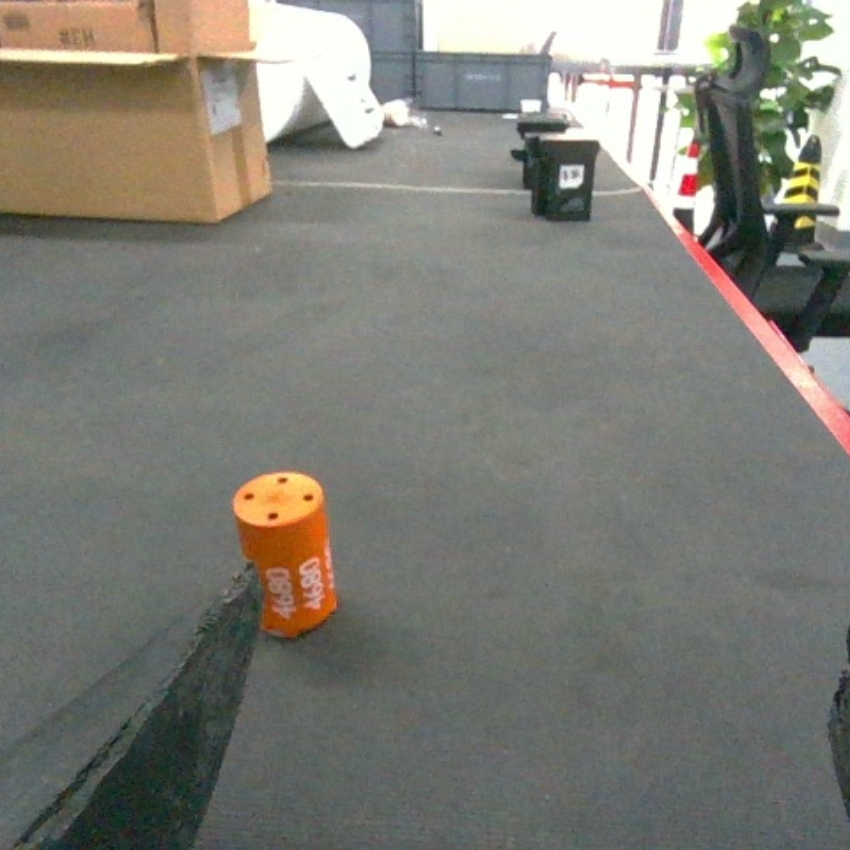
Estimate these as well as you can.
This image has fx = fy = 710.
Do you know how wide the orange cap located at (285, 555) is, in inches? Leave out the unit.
1.6
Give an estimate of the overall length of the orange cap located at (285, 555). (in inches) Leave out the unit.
3.4
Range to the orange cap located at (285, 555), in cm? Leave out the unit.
35.4
